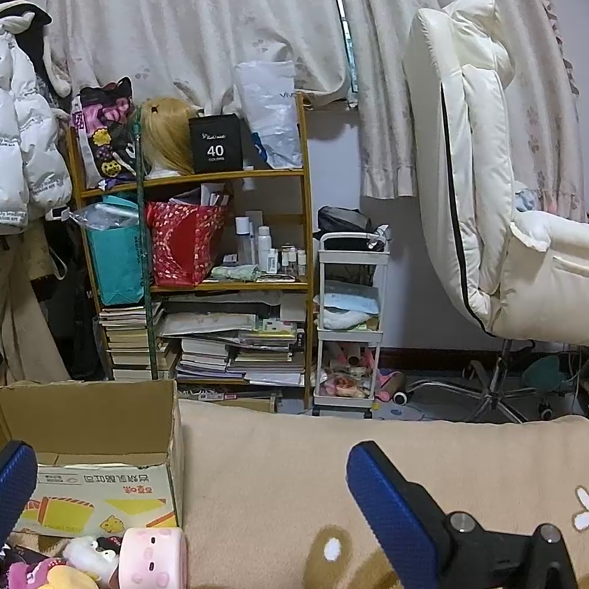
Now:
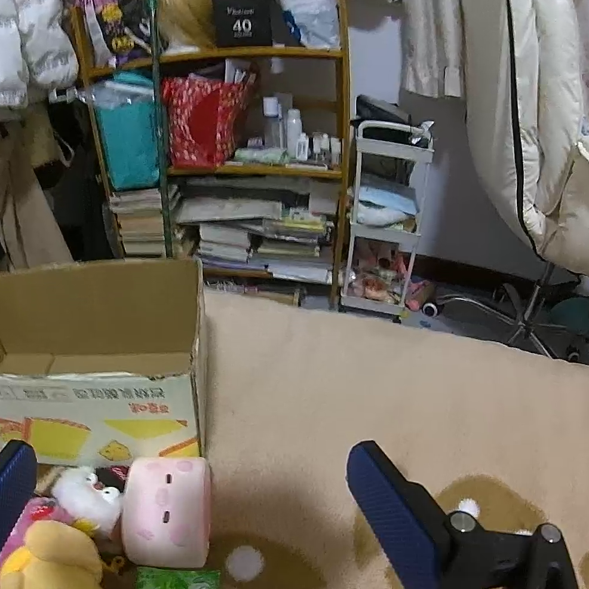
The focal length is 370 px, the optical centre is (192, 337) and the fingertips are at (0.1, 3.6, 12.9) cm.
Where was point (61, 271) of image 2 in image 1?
[66, 387]
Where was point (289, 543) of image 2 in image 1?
out of view
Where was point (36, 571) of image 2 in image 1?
out of view
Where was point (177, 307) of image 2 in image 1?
[156, 418]
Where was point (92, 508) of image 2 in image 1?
[95, 564]
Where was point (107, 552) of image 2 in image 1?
out of view
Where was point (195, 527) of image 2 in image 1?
[174, 575]
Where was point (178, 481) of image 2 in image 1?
[160, 542]
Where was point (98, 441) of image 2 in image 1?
[100, 516]
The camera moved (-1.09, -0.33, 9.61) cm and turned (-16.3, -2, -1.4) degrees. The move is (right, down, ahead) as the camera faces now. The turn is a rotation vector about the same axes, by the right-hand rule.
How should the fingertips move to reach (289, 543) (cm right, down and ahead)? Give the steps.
Match in image 1: out of view, so can't triangulate
Estimated depth ≈ 23.1 cm
Right of the camera ≈ 7.0 cm
Down from the camera ≈ 14.9 cm
From the fingertips = (right, down, depth) - fingertips = (7.0, 14.9, 23.1) - (0.1, 3.6, 12.9) = (6.9, 11.3, 10.2) cm
Between the fingers? no
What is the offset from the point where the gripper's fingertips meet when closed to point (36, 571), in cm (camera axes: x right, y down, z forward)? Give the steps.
Match in image 1: out of view, so can't triangulate
Estimated depth ≈ 16.2 cm
Right of the camera ≈ -8.7 cm
Down from the camera ≈ 13.1 cm
From the fingertips = (right, down, depth) - fingertips = (-8.7, 13.1, 16.2) - (0.1, 3.6, 12.9) = (-8.8, 9.5, 3.3) cm
Between the fingers? no
